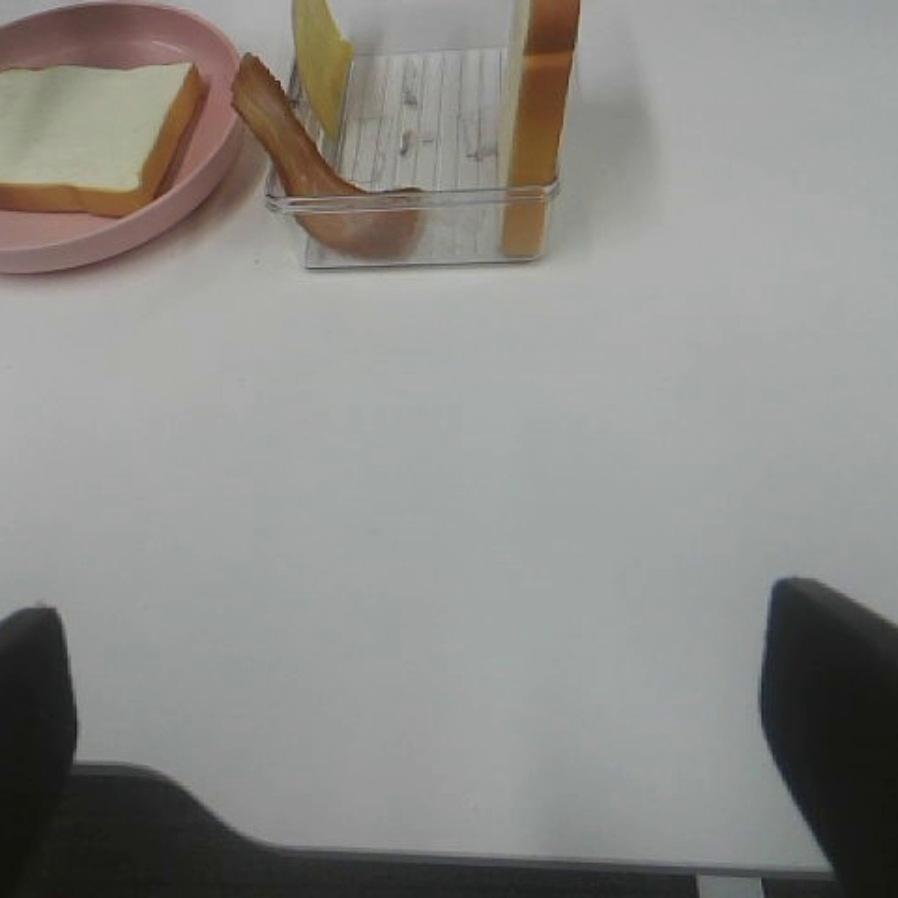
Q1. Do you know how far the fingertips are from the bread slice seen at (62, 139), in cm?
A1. 44.5cm

